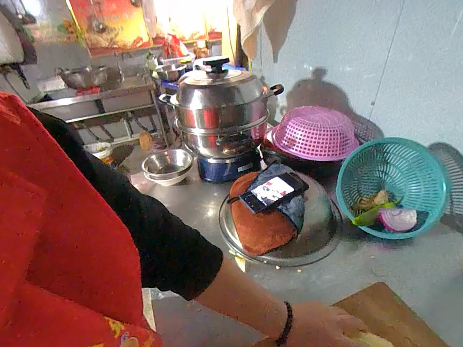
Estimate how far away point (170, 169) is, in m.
0.887
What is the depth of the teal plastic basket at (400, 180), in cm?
67.5
